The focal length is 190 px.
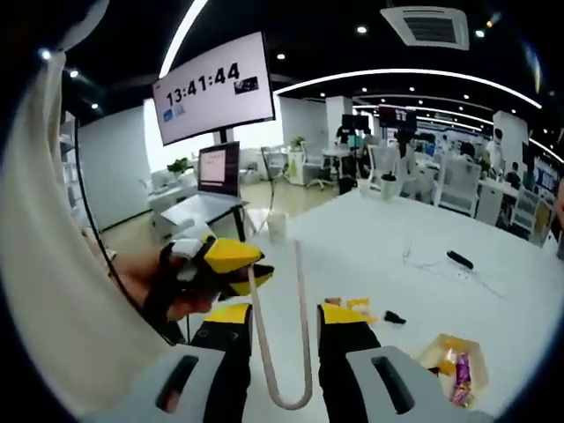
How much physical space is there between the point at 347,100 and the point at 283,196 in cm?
427.4

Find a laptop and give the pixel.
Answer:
[218,167]

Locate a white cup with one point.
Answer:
(277,225)

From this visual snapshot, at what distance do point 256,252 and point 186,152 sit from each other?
4498mm

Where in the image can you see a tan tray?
(434, 351)

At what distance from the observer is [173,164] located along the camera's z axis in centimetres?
224.3

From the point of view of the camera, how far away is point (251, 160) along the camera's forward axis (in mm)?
4842

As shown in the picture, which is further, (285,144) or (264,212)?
(285,144)

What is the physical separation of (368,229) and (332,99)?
6.084 metres

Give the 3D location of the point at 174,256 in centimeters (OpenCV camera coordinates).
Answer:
(-11.4, 4.0, 16.5)

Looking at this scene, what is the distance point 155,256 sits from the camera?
177 millimetres

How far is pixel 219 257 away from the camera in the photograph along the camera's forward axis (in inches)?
5.60

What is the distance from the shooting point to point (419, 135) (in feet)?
14.254

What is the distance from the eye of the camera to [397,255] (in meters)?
0.507

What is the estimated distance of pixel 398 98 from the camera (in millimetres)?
4255

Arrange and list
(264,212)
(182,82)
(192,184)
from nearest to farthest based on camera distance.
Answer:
(182,82)
(192,184)
(264,212)

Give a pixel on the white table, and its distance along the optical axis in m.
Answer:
[370,247], 0.565 m

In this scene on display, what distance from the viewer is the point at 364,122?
3.238 m

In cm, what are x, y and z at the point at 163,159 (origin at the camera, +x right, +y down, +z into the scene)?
(-272.8, -131.3, 339.1)

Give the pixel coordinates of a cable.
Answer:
(460, 259)

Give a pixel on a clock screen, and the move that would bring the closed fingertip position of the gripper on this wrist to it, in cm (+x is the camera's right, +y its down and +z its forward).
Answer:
[216, 85], offset (-26.4, -54.1, 39.5)

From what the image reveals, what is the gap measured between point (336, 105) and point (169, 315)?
6495mm

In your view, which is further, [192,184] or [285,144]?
[285,144]
